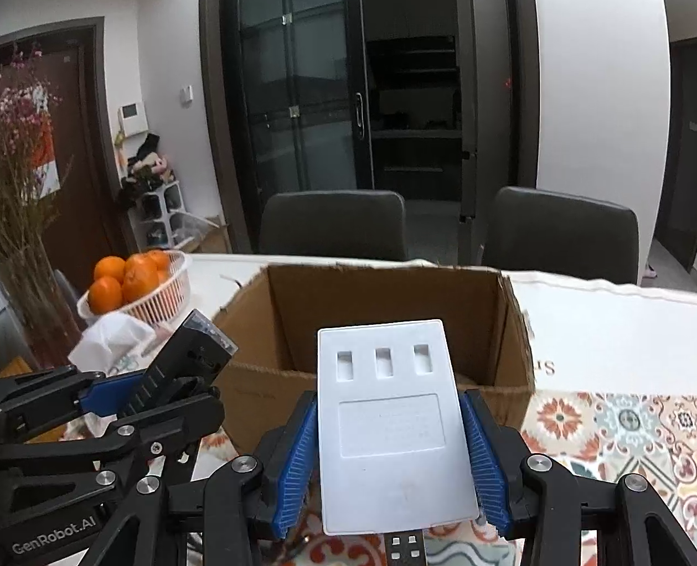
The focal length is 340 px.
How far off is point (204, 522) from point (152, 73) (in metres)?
2.283

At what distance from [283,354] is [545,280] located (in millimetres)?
456

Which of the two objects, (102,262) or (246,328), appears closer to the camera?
(246,328)

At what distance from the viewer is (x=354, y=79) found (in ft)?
4.350

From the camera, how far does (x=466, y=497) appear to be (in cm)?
8.2

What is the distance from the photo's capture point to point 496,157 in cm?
138.4

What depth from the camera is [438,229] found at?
2.674 meters

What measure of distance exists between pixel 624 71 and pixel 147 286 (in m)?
1.630

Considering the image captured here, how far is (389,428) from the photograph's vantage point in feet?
0.325

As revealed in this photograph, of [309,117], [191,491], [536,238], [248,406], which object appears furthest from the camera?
[309,117]

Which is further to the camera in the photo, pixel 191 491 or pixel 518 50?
pixel 518 50

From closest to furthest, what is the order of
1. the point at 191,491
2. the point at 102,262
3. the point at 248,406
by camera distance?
the point at 191,491
the point at 248,406
the point at 102,262

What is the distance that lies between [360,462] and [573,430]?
0.996 ft

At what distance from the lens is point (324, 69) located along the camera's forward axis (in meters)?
1.358

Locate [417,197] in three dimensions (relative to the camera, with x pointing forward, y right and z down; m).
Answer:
(3.274, 0.665, -0.859)

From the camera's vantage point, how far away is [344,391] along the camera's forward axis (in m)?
0.110

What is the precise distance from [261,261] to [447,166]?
2.786 meters

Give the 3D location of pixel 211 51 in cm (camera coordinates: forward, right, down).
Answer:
(137.4, -74.4, -120.6)

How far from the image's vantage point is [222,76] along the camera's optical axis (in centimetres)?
148.8

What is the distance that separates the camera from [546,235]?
26.38 inches

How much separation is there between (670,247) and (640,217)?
2.040 meters

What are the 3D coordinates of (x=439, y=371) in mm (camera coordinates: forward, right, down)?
(110, 31, 30)

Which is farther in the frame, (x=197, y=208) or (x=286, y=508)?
(x=197, y=208)
